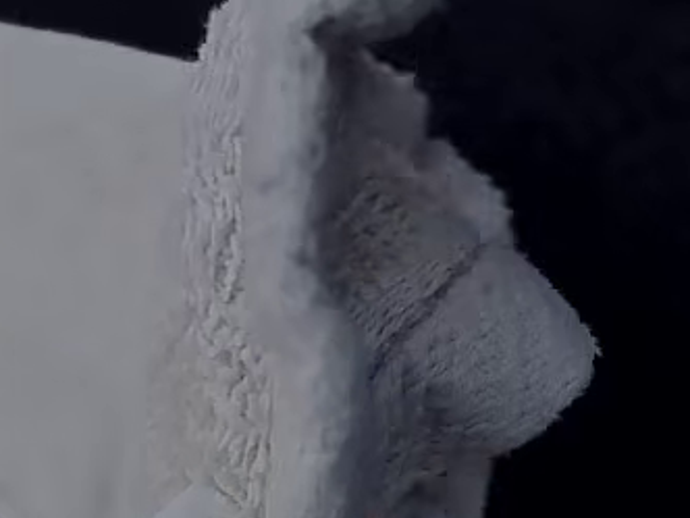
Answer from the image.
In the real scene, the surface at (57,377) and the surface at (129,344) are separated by 20 mm, point to point.
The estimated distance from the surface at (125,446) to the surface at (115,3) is 100 mm.
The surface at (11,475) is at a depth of 230 mm.
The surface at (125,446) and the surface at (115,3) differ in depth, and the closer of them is the surface at (125,446).
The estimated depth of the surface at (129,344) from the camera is 222 mm.
